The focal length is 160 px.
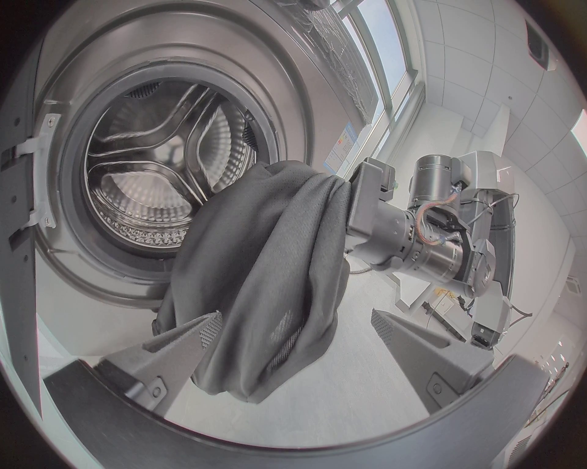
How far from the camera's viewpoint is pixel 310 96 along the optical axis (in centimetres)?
19.6

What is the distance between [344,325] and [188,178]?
104.2 cm

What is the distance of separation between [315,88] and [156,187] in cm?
46.9

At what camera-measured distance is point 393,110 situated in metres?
1.474

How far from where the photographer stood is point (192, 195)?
17.67 inches

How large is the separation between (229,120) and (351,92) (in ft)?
1.155

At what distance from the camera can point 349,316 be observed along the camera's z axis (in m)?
0.961

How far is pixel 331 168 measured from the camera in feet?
1.105

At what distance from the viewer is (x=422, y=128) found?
1573 millimetres

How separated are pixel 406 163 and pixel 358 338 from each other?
2.165m

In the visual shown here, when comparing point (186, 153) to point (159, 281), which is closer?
point (159, 281)

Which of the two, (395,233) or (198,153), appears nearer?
(395,233)

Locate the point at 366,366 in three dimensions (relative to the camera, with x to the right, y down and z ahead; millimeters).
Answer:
(372, 676, 606)

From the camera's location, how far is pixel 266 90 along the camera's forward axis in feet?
0.541

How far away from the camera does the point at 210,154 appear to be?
0.414m

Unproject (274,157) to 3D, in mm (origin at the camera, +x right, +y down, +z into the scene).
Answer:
(-30, -120, 234)

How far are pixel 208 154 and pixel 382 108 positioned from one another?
2.184m

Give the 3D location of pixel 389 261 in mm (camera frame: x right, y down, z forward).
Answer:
(81, 24, 120)

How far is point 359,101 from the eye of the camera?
0.244m

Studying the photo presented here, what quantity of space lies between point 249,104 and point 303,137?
0.370ft

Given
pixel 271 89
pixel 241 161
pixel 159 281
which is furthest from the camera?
pixel 241 161

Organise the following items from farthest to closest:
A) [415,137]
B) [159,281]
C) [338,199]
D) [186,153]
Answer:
1. [415,137]
2. [186,153]
3. [159,281]
4. [338,199]

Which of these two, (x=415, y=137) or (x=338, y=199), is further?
(x=415, y=137)
